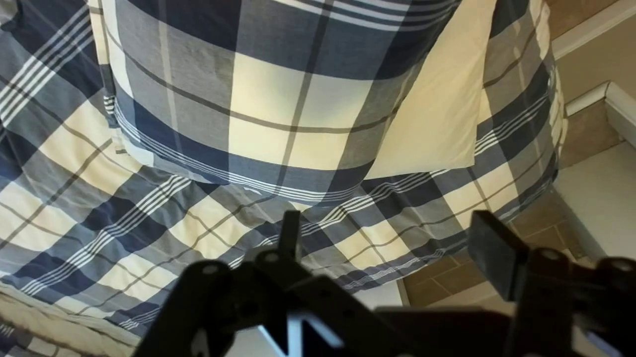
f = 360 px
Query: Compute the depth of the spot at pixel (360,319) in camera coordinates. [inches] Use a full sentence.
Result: The camera sees the spot at pixel (360,319) at a depth of 3 in.
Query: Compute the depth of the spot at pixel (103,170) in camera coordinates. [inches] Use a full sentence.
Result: The camera sees the spot at pixel (103,170) at a depth of 29 in.
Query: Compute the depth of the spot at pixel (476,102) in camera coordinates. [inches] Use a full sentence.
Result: The camera sees the spot at pixel (476,102) at a depth of 26 in.
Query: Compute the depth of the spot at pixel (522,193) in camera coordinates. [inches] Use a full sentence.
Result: The camera sees the spot at pixel (522,193) at a depth of 36 in.
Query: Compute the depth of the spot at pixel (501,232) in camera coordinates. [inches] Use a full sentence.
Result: The camera sees the spot at pixel (501,232) at a depth of 5 in.
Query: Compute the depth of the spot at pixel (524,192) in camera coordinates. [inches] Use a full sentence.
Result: The camera sees the spot at pixel (524,192) at a depth of 36 in.
